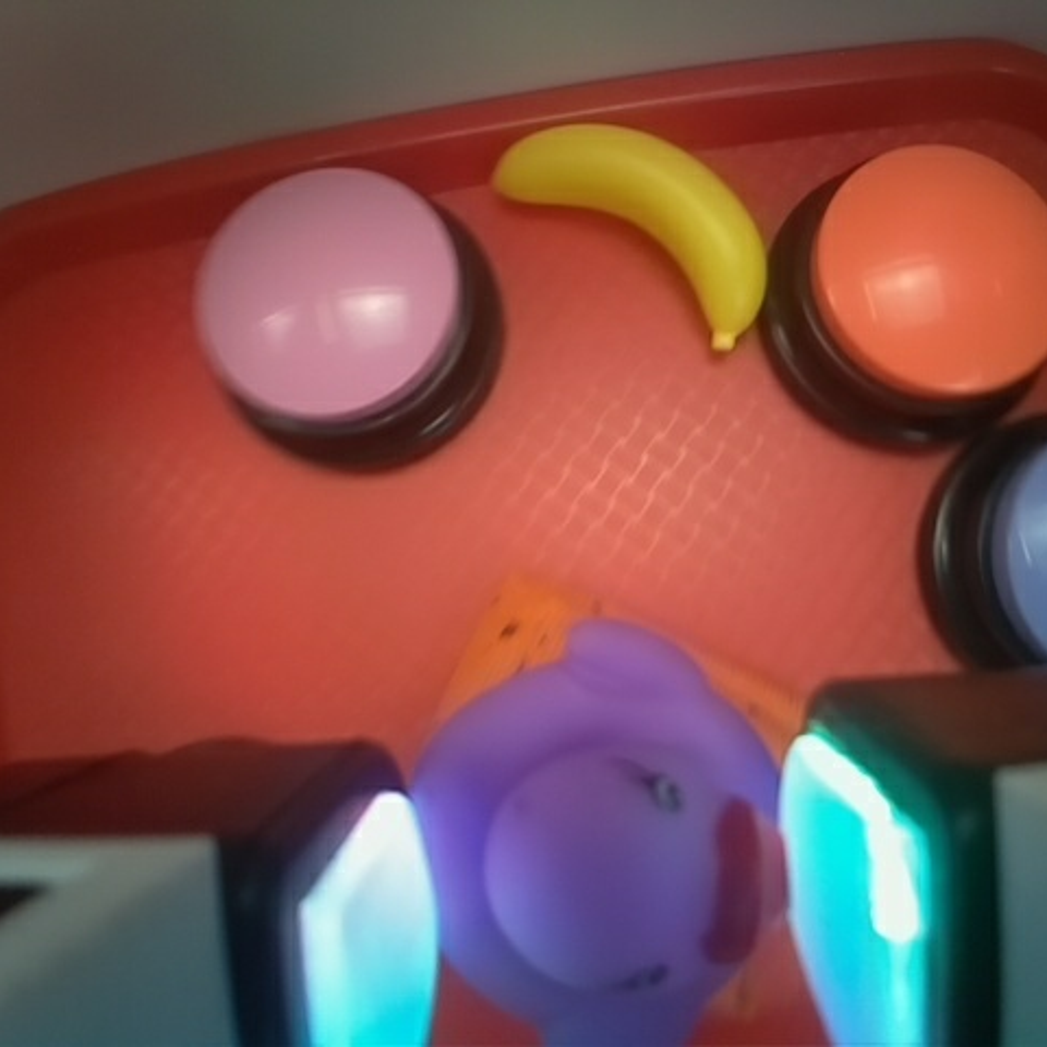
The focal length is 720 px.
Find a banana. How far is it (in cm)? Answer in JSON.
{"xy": [624, 173], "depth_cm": 20.3}
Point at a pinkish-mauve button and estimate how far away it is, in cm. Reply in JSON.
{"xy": [328, 289], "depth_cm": 18.4}
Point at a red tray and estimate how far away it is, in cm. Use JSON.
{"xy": [164, 579], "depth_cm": 21.4}
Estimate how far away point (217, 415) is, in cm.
21.8
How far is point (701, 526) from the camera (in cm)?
21.2
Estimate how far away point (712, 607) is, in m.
0.21
